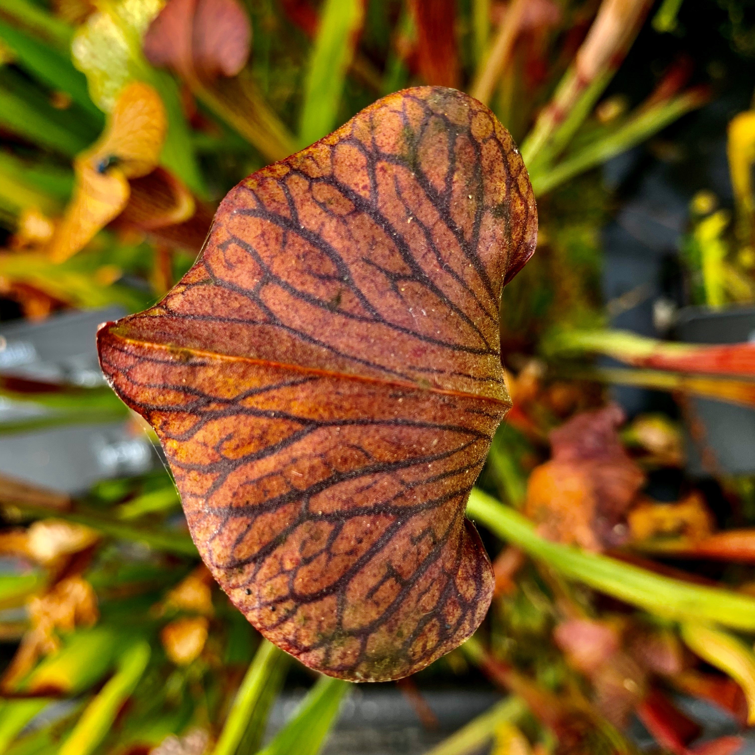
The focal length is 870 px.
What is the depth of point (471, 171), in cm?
12.1
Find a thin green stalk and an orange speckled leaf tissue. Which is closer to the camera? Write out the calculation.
Thin green stalk: at (616, 142), depth ≈ 21.9 cm
Orange speckled leaf tissue: at (342, 381), depth ≈ 11.7 cm
Comparison: 11.7 < 21.9
Closer to the camera: orange speckled leaf tissue
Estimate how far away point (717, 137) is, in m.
0.241
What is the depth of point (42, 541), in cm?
24.0
